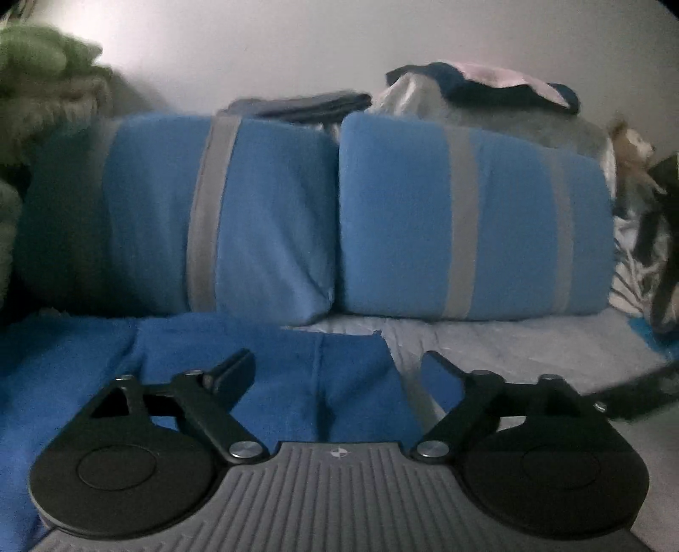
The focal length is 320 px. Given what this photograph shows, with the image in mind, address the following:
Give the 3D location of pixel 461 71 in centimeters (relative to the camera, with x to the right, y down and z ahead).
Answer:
(22.3, -39.1, 44.9)

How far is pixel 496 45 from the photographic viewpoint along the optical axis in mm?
579

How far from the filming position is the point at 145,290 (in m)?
0.381

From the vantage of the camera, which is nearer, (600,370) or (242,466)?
(242,466)

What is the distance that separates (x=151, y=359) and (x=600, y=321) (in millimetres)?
679

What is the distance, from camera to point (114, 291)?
370 mm

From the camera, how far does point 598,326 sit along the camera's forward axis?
415mm

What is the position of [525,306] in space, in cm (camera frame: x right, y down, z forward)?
(30.2, 3.4, 44.8)

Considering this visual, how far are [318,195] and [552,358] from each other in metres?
0.394

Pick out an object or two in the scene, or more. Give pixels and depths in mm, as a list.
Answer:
- pale quilted bedspread (531,340): 391 mm
- blue garment (297,374): 251 mm

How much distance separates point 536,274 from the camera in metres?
0.440

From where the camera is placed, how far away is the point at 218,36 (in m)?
0.576

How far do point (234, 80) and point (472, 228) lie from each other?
2.118ft

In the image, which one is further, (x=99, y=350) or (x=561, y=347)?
(x=561, y=347)

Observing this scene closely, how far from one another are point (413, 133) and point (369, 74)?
0.332 meters

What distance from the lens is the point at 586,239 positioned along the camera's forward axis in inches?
17.38

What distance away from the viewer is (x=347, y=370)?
0.848ft

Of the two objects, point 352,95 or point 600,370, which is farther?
point 352,95
